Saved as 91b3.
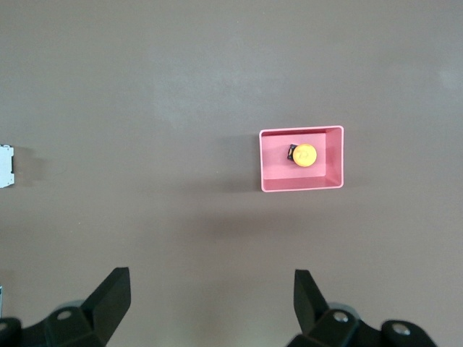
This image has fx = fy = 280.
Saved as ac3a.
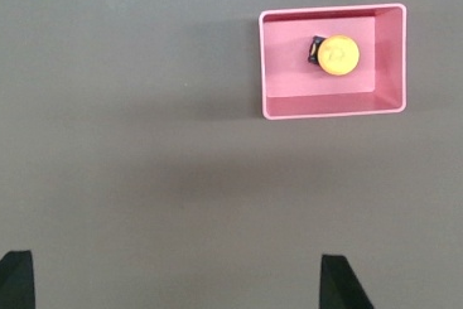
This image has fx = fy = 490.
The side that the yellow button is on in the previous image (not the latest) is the right.
